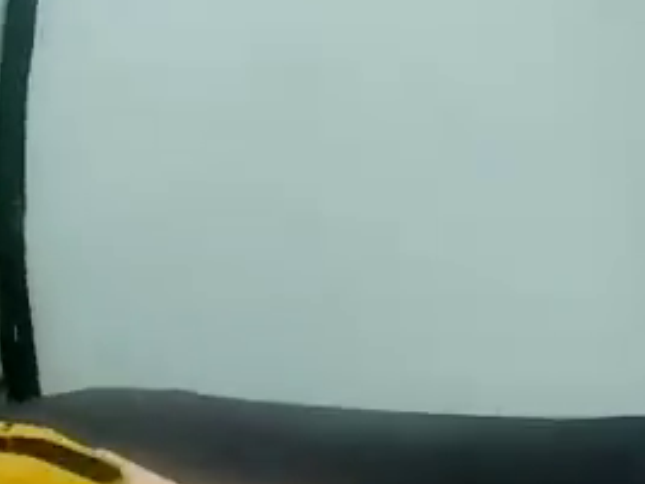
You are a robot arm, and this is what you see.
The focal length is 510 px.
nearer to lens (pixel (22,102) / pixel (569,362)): pixel (569,362)
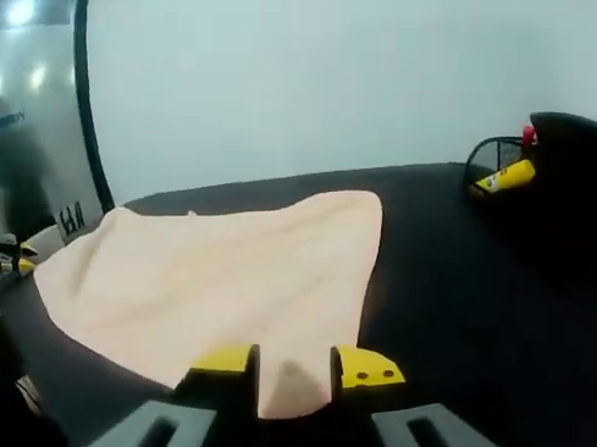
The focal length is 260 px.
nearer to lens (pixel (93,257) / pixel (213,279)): pixel (213,279)
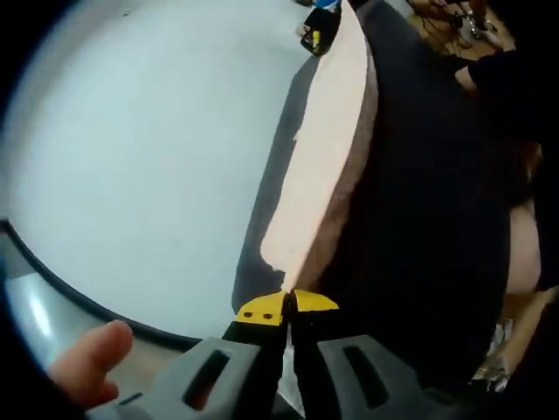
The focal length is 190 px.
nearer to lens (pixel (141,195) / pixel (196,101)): pixel (141,195)
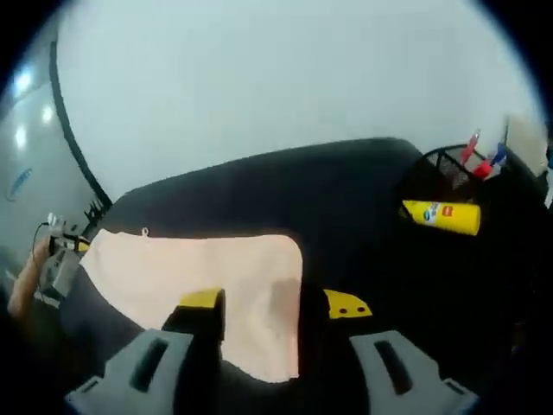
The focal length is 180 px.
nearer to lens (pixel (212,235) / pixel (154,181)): pixel (212,235)
